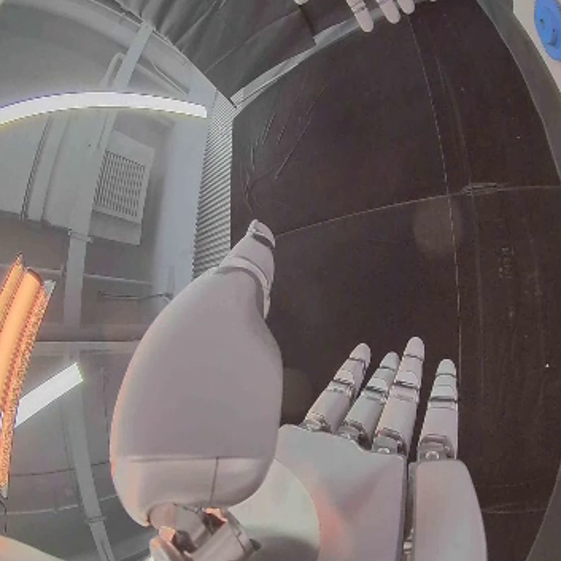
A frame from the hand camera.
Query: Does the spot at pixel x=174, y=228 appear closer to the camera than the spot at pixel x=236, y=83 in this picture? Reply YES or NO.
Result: NO.
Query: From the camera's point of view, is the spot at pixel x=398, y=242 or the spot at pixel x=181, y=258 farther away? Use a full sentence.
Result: Between the spot at pixel x=181, y=258 and the spot at pixel x=398, y=242, the greater distance from the camera belongs to the spot at pixel x=181, y=258.
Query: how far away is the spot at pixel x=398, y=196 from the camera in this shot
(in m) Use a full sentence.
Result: The estimated depth of the spot at pixel x=398, y=196 from the camera is 0.62 metres.
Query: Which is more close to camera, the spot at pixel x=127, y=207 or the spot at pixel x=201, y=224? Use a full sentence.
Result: Looking at the spot at pixel x=127, y=207 and the spot at pixel x=201, y=224, what sits nearer the lens is the spot at pixel x=201, y=224.
